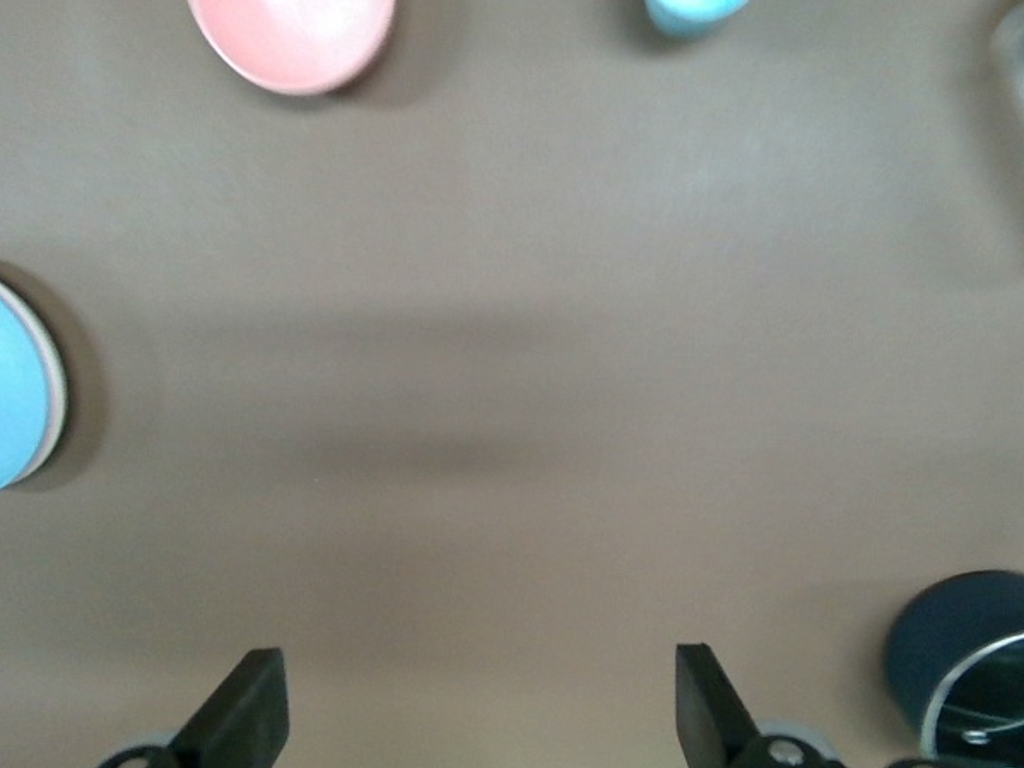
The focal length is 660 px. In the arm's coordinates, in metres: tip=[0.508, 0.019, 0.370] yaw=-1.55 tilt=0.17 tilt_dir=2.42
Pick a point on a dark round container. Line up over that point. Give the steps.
Dark round container: at (976, 650)
Where the gripper would land: (563, 377)
Error right in the image ≈ 0.289 m
Error up in the image ≈ -0.174 m
Image right, in the arm's axes = (cos(yaw), sin(yaw)) = (cos(-1.55), sin(-1.55)) = (0.021, -1.000)
Image up, in the arm's axes = (-sin(yaw), cos(yaw)) = (1.000, 0.021)
Move = error right × image right + error up × image up = 0.289 × (0.021, -1.000) + (-0.174) × (1.000, 0.021) = (-0.168, -0.293) m
Target = tip + move = (0.508, 0.019) + (-0.168, -0.293) = (0.340, -0.274) m
Length of the move = √((-0.168)² + (-0.293)²) = 0.338 m
Lined up already (within 0.02 m)? 0.338 ≥ 0.02, so no
